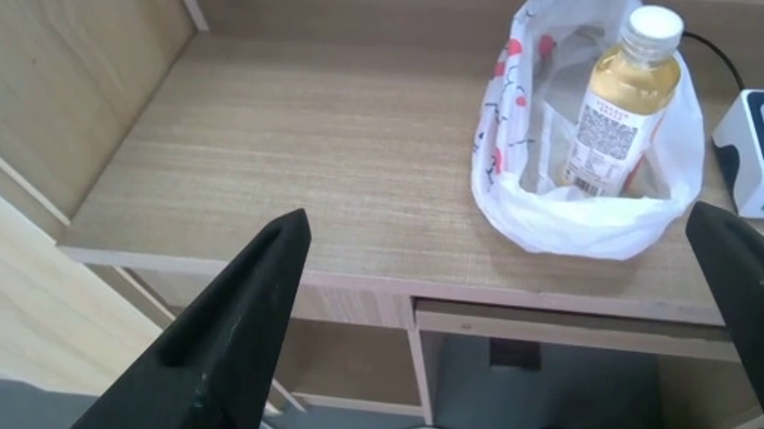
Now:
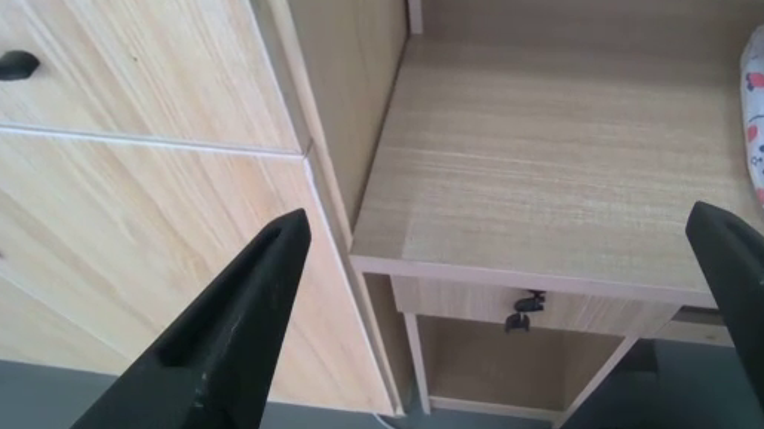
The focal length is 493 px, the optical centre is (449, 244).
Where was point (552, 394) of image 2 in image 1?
[417, 389]
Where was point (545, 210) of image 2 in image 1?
[264, 200]
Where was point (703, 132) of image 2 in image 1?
[454, 122]
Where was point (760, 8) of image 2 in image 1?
hidden
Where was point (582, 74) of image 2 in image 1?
[352, 68]
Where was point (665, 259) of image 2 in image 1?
[367, 246]
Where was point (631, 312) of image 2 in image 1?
[370, 301]
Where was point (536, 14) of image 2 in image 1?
[330, 10]
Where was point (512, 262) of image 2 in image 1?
[213, 251]
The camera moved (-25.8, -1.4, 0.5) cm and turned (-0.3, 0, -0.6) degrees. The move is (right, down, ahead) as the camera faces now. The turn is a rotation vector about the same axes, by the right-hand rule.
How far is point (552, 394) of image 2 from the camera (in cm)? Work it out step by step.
Match in image 1: (417, 389)
Lens distortion: small
Corrected for the turn = (417, 389) rotated by (0.3, 0, 0.6) degrees = (416, 386)
Disparity in x = 416 - 552 = -136 px
Pixels from centre = 416 - 449 = -33 px
Depth = (focal length × move right - pixels from centre × move ahead) / disparity = (493 × (-25.8) - (-33) × 0.5) / (-136) = (-12719.4 - (-16.5)) / (-136) = -12702.9 / (-136) = 93.4 cm
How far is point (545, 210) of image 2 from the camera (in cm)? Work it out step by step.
Match in image 1: (264, 200)
Lens distortion: small
Corrected for the turn = (264, 200) rotated by (0.3, 0, 0.6) degrees = (264, 195)
Disparity in x = 264 - 545 = -281 px
Pixels from centre = 264 - 449 = -185 px
Depth = (focal length × move right - pixels from centre × move ahead) / disparity = (493 × (-25.8) - (-185) × 0.5) / (-281) = (-12719.4 - (-92.5)) / (-281) = -12626.9 / (-281) = 44.9 cm
